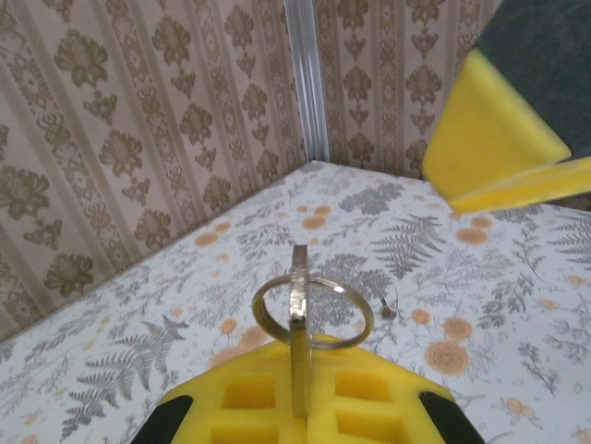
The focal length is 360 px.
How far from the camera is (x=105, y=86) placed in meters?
0.512

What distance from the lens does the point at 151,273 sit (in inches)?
21.32

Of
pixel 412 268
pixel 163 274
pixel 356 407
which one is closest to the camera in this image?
pixel 356 407

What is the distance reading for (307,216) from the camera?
61.9 cm

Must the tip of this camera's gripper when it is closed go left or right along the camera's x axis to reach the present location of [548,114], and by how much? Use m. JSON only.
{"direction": "right", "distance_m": 0.054}

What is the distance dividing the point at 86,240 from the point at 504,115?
0.590 metres

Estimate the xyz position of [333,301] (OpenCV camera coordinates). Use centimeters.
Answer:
(4.3, 9.5, 43.8)

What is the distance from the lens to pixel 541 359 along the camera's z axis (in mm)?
332

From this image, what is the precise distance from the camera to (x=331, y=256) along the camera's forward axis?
51.4 centimetres

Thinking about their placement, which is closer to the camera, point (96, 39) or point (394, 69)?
point (96, 39)

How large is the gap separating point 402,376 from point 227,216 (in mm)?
612

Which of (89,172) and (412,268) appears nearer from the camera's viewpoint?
(412,268)

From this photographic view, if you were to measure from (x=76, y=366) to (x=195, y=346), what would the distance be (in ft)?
0.454

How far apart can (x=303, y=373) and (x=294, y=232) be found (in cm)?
51.8

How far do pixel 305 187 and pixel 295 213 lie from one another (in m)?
0.101

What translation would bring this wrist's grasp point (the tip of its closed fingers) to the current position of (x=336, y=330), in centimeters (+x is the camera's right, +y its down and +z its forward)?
(4.0, 8.5, 30.4)

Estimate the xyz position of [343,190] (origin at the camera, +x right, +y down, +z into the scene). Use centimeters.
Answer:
(8.6, -6.2, 68.6)

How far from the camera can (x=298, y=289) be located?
0.066 meters

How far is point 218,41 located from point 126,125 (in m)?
0.223

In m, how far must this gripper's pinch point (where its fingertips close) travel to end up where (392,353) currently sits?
0.300

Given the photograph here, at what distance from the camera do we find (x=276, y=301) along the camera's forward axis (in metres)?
0.452

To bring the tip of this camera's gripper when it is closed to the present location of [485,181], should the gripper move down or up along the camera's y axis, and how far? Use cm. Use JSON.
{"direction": "up", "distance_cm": 4.5}

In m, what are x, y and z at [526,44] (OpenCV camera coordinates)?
(0.053, -0.041, 0.082)

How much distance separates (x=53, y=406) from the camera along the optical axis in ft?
1.199

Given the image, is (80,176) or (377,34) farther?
(377,34)

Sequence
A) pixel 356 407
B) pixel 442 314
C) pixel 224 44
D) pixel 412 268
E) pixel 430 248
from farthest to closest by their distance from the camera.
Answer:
1. pixel 224 44
2. pixel 430 248
3. pixel 412 268
4. pixel 442 314
5. pixel 356 407

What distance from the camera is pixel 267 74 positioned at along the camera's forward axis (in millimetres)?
725
